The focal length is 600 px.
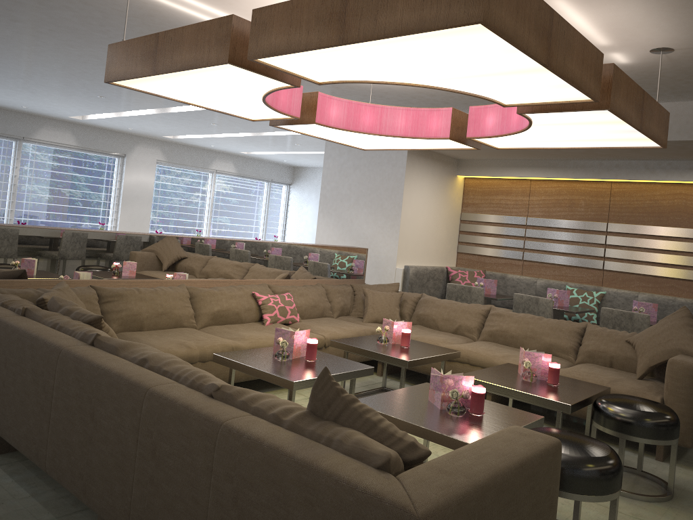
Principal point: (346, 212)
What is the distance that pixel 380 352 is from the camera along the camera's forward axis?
391 centimetres

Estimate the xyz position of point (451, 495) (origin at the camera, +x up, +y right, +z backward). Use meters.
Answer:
(-0.64, 0.24, -1.36)

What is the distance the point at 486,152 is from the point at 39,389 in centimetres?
523

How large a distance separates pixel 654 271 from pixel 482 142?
9.84ft

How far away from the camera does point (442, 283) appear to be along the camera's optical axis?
6.99m

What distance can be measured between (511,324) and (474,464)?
332cm

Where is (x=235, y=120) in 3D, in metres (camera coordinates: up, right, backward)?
(1.27, -1.53, -8.23)

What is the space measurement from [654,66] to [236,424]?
12.3 ft

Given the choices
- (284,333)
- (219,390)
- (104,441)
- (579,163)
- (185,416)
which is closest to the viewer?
(185,416)

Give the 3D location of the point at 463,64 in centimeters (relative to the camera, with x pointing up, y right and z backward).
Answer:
(60, 47, -242)

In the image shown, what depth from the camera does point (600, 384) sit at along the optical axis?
12.5ft

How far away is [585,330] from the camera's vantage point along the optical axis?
4509mm

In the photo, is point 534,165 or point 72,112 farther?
point 72,112

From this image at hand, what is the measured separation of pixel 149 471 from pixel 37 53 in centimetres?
481

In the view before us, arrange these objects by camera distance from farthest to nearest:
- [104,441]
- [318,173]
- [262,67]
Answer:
[318,173], [262,67], [104,441]

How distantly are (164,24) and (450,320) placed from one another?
3.23 metres

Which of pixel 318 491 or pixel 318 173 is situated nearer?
pixel 318 491

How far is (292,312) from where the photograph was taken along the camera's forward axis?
477 cm

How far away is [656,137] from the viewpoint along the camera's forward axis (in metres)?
3.54

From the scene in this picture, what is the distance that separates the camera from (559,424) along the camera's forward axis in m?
3.18

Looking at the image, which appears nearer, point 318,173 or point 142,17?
point 142,17

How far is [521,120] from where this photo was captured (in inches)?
145

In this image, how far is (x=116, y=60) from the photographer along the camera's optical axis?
3402mm
